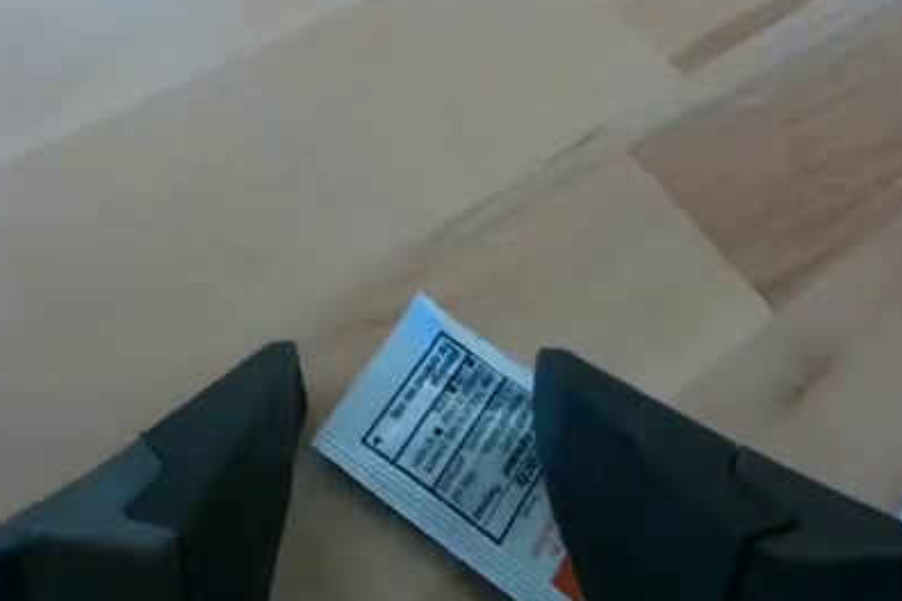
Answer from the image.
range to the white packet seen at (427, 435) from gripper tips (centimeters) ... 1.2
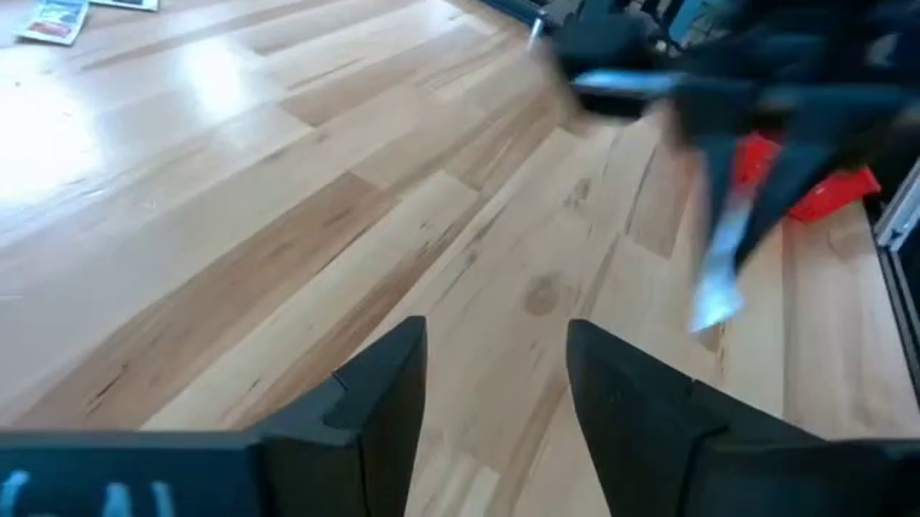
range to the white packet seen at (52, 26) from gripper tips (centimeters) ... 41.8
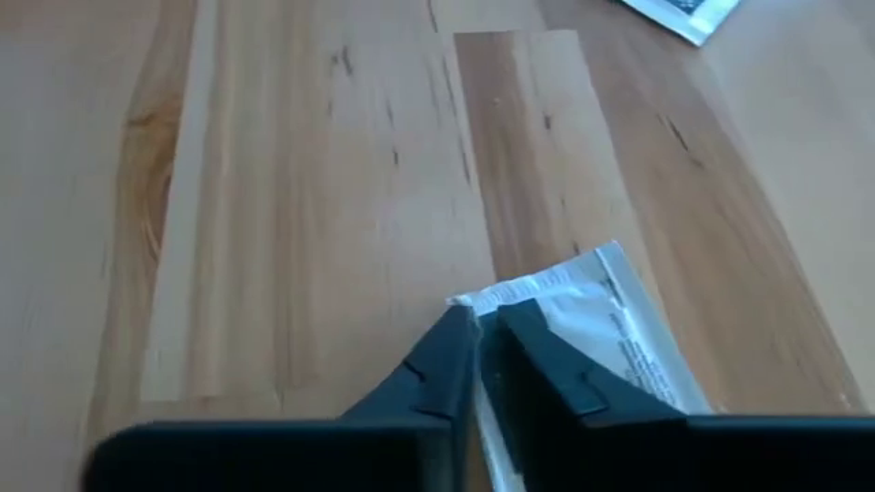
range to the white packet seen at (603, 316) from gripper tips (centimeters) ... 2.8
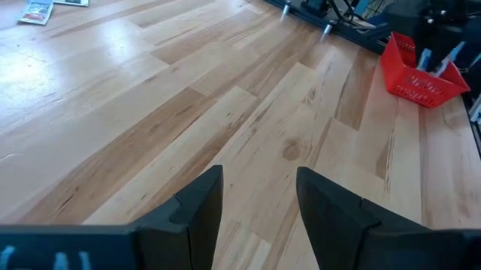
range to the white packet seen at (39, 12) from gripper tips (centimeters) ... 42.2
